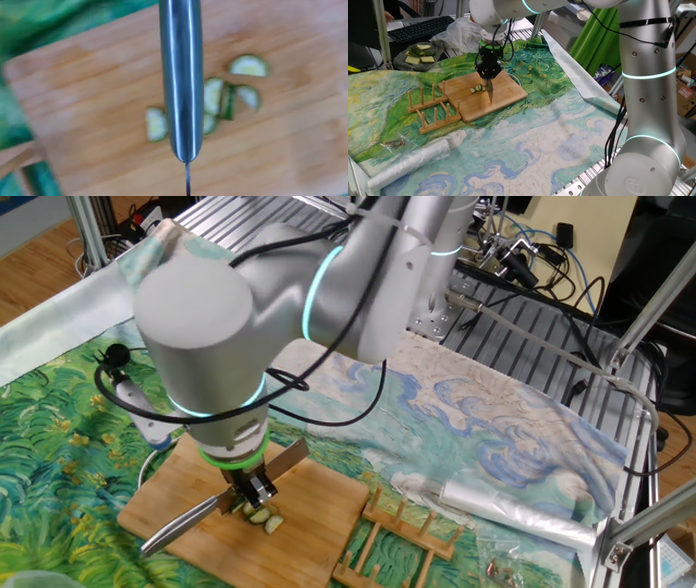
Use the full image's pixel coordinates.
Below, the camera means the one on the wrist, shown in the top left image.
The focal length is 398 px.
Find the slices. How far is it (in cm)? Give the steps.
Pixel: (211, 101)
Edges: (208, 113), (215, 77)
Span in the image = sqrt((215 - 208)^2 + (113 - 77)^2) = 37 px
Physical span: about 3.4 cm
Distance = focal length * physical span / span in the image = 398 * 3.4 / 37 = 36.6 cm
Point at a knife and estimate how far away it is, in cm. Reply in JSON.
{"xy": [182, 48], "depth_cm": 15.2}
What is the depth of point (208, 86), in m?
0.374
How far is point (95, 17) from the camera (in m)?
0.379
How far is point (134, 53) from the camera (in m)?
0.372
